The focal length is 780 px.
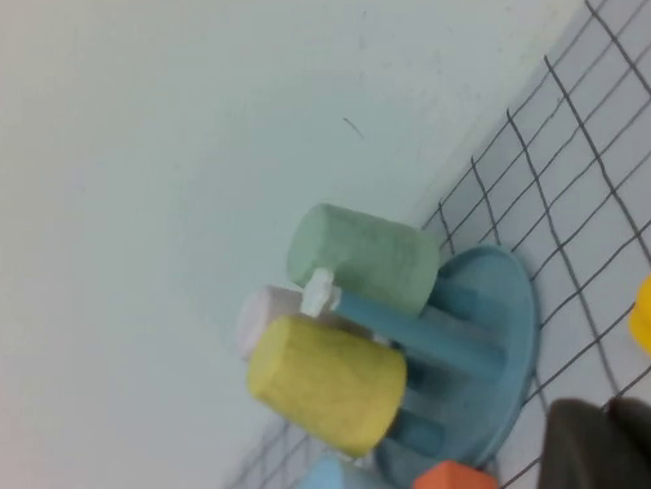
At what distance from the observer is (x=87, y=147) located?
0.576m

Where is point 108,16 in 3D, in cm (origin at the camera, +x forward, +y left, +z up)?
(52.2, 14.7, 15.5)

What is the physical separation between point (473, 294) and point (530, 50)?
18.1 cm

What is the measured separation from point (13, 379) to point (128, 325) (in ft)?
0.414

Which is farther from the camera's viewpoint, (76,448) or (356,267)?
(76,448)

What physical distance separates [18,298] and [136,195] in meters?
0.148

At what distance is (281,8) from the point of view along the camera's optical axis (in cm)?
52.9

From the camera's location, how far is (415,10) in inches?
21.16

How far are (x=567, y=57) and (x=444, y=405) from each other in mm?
245

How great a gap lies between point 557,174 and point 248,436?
0.416 metres

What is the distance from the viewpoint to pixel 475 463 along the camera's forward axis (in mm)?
450

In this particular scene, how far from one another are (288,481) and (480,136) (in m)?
0.333

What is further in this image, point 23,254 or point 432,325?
point 23,254

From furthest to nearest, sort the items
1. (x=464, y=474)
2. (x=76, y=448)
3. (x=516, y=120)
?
(x=76, y=448) > (x=516, y=120) > (x=464, y=474)

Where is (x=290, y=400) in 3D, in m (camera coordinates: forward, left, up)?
(0.438, 0.020, -0.088)

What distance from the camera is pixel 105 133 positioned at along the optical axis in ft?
1.870

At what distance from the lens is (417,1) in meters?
0.534

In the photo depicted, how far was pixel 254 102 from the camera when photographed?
0.565 m

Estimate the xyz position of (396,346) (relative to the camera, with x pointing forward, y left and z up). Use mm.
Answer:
(510, -46, -66)

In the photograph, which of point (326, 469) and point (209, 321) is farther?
point (209, 321)

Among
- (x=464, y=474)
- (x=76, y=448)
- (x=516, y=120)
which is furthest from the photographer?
(x=76, y=448)

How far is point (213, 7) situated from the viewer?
525 mm

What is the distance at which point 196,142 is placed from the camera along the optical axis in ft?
1.903
